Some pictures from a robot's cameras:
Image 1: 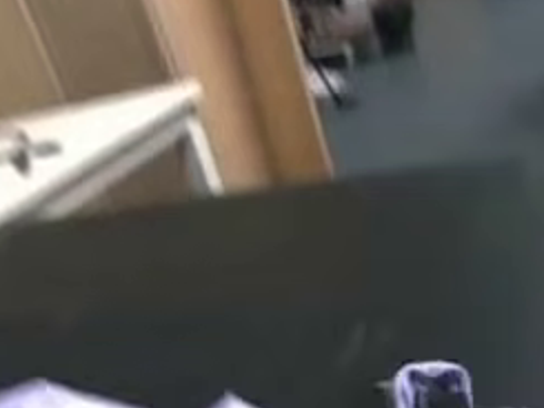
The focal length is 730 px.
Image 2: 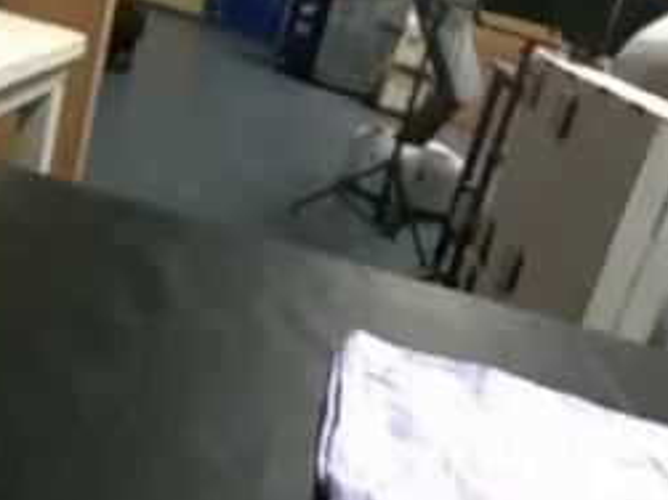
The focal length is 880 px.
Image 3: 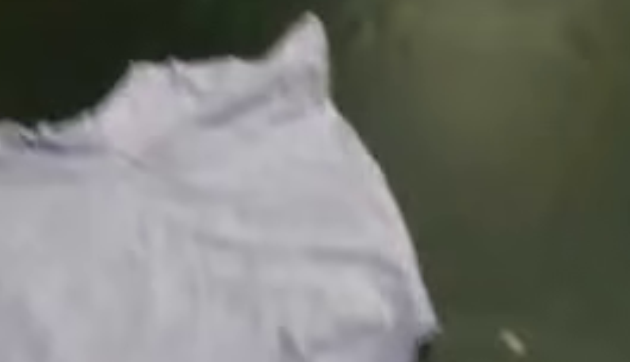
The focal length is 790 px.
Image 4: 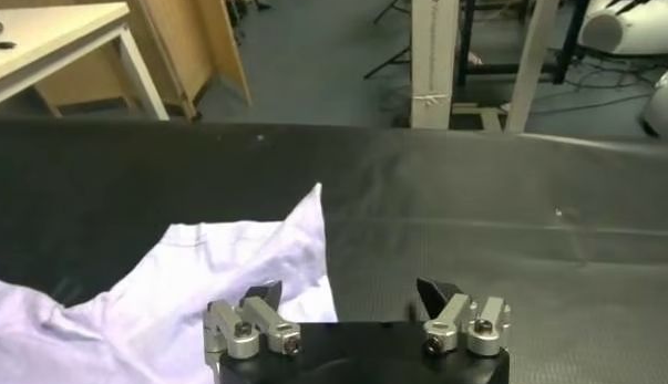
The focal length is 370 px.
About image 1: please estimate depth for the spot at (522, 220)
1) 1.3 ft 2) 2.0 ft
1
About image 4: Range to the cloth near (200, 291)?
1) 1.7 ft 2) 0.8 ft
2
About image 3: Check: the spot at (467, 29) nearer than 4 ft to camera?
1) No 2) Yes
2
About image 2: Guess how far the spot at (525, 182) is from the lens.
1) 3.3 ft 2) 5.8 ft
2
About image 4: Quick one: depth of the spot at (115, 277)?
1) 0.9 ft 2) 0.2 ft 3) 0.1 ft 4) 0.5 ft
1
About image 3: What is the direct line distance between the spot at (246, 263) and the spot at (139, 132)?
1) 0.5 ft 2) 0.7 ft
1
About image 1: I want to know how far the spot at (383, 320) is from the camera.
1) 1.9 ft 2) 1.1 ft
2
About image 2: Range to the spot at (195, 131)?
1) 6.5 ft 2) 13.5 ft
2
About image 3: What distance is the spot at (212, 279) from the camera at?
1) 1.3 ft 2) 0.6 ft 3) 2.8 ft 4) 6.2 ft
1
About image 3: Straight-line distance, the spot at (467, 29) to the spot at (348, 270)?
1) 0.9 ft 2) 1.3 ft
1
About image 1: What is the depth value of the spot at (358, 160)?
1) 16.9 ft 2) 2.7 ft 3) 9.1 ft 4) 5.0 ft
3
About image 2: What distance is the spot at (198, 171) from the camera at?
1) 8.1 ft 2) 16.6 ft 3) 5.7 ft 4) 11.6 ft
4
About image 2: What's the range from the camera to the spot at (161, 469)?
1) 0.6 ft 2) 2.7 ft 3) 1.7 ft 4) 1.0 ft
4
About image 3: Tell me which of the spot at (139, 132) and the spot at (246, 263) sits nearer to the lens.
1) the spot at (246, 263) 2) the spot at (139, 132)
1
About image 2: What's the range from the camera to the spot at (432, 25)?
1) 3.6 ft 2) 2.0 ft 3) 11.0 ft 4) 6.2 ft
3
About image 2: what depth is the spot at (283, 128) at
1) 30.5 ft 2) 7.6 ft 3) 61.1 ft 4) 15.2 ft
4
